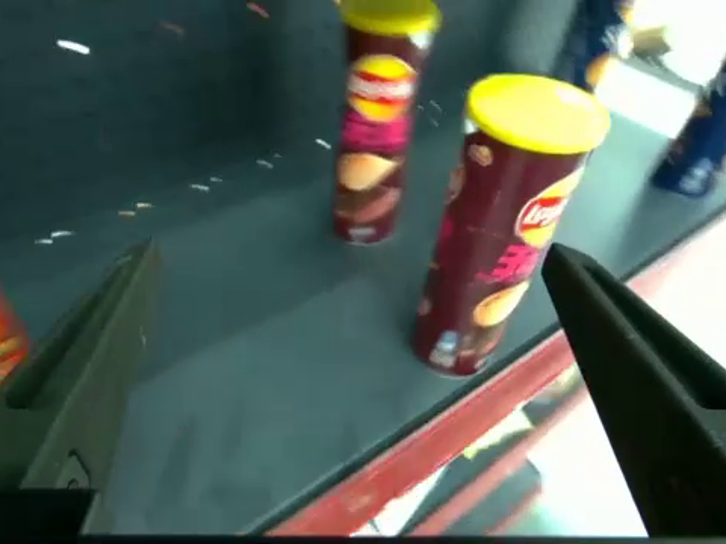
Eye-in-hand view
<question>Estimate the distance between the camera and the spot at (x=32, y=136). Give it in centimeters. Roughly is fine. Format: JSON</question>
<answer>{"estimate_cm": 36}</answer>
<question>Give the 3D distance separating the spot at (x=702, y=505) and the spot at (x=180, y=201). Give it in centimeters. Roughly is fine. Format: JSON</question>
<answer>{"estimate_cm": 47}</answer>
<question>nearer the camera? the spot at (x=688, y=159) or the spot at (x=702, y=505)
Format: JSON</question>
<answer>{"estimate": "spot at (x=702, y=505)"}</answer>
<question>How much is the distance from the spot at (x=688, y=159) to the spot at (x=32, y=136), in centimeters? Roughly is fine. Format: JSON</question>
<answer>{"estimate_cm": 64}</answer>
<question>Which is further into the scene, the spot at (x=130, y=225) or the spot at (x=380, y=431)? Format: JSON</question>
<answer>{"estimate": "spot at (x=130, y=225)"}</answer>
